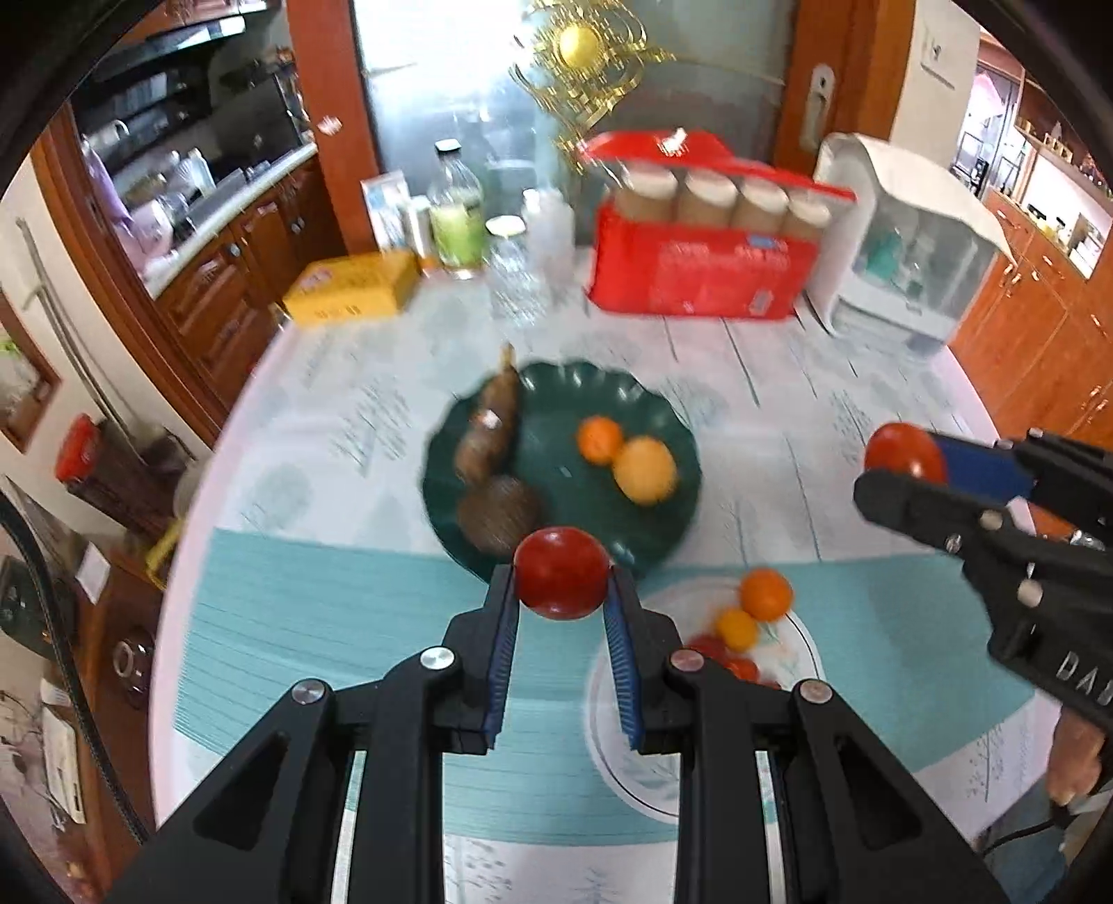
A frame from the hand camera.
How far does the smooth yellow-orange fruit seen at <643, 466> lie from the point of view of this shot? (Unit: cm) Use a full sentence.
The range from the camera to the smooth yellow-orange fruit seen at <643, 466> is 33.3 cm.
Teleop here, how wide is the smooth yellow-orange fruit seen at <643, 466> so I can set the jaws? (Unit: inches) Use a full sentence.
The smooth yellow-orange fruit seen at <643, 466> is roughly 1.9 in across.
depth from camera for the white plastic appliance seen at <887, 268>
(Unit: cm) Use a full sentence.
The white plastic appliance seen at <887, 268> lies at roughly 39.8 cm from the camera.
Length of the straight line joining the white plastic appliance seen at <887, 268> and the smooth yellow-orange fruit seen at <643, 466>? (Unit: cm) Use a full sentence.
The distance of the white plastic appliance seen at <887, 268> from the smooth yellow-orange fruit seen at <643, 466> is about 47.1 cm.
